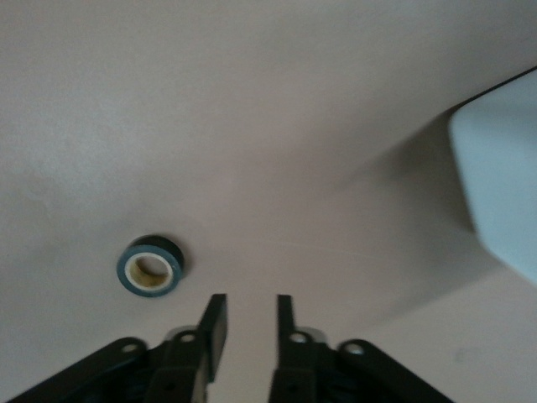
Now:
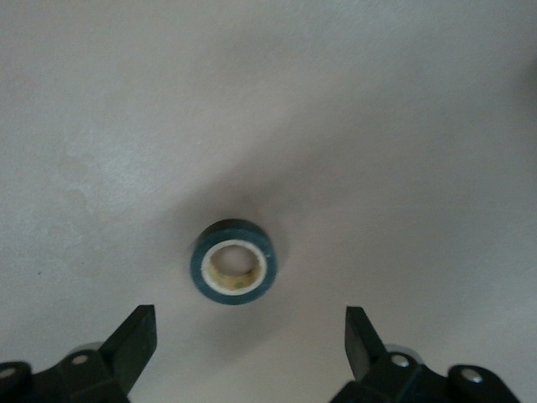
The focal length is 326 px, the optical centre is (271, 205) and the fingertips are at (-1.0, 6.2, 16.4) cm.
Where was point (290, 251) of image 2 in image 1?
[194, 265]
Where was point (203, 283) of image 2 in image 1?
[125, 279]
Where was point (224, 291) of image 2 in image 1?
[139, 287]
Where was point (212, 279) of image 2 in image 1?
[132, 277]
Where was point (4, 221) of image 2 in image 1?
out of view
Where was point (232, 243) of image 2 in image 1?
[149, 254]
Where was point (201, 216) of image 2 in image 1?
[132, 230]
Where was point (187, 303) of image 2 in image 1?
[116, 290]
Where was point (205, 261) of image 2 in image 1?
[127, 264]
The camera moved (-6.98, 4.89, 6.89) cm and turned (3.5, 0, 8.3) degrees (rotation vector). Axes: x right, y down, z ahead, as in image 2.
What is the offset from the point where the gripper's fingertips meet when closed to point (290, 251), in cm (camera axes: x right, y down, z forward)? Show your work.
Match in image 1: (194, 265)
Lens distortion: small
Corrected for the turn = (194, 265) rotated by (-3.5, 0, -8.3) degrees = (204, 296)
Shift in x = 204 - 290 = -86 px
Pixels from centre = 204 - 271 = -67 px
Depth = (focal length × move right - pixels from centre × move ahead) / shift = (326 × (-6.98) - (-67) × 6.89) / (-86) = (-2275.48 - (-461.63)) / (-86) = -1813.85 / (-86) = 21.1 cm
Right of the camera = (x - centre x) × depth / focal length = (290 - 271) × 21.1 / 326 = 1.2 cm
Down from the camera = (y - centre y) × depth / focal length = (251 - 205) × 21.1 / 326 = 3.0 cm
Offset = (right, down, depth) - fingertips = (1.2, 3.0, 21.1) - (-1.0, 6.2, 16.4) = (2.2, -3.2, 4.7) cm
Between the fingers? no
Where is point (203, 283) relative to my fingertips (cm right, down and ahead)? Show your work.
Match in image 1: (125, 279)
Lens distortion: small
Corrected for the turn = (125, 279) rotated by (-3.5, 0, -8.3) degrees = (136, 321)
Shift in x = 136 - 203 = -67 px
Pixels from centre = 136 - 271 = -135 px
Depth = (focal length × move right - pixels from centre × move ahead) / shift = (326 × (-6.98) - (-135) × 6.89) / (-67) = (-2275.48 - (-930.15)) / (-67) = -1345.33 / (-67) = 20.1 cm
Right of the camera = (x - centre x) × depth / focal length = (203 - 271) × 20.1 / 326 = -4.2 cm
Down from the camera = (y - centre y) × depth / focal length = (283 - 205) × 20.1 / 326 = 4.8 cm
Offset = (right, down, depth) - fingertips = (-4.2, 4.8, 20.1) - (-1.0, 6.2, 16.4) = (-3.2, -1.4, 3.7) cm
Between the fingers? no
